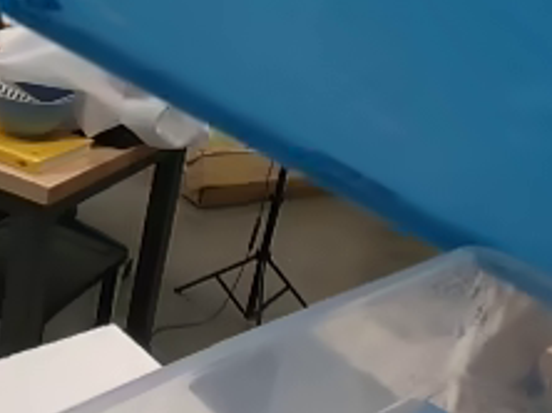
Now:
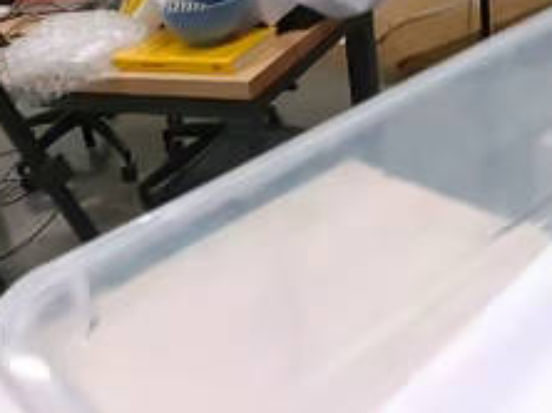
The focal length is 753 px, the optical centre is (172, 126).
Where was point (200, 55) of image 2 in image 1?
[9, 146]
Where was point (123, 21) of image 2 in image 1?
out of view
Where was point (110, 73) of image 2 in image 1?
out of view
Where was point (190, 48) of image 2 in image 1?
[2, 134]
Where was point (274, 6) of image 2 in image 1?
[97, 119]
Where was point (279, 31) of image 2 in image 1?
[95, 144]
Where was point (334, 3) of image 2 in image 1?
[153, 133]
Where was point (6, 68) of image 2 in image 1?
out of view
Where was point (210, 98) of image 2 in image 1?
[5, 191]
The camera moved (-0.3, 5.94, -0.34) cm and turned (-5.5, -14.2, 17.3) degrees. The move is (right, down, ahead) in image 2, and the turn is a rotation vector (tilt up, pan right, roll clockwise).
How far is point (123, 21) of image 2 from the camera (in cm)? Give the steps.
Match in image 1: out of view, so can't triangulate
Depth by eye: about 135.5 cm
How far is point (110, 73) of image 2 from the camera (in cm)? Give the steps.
Match in image 1: out of view, so can't triangulate
Depth by eye: about 126.1 cm
